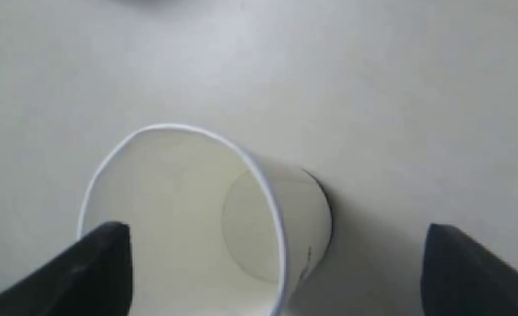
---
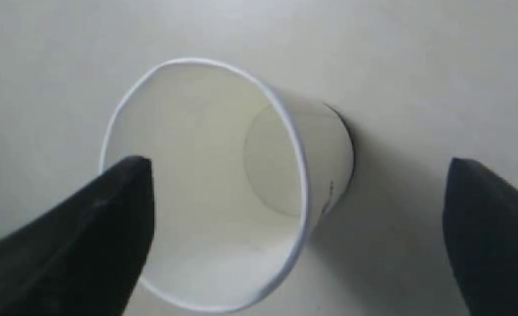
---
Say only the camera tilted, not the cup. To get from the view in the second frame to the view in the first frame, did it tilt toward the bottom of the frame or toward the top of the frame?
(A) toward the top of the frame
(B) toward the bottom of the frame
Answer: (A)
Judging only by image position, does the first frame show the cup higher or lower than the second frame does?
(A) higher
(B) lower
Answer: (B)
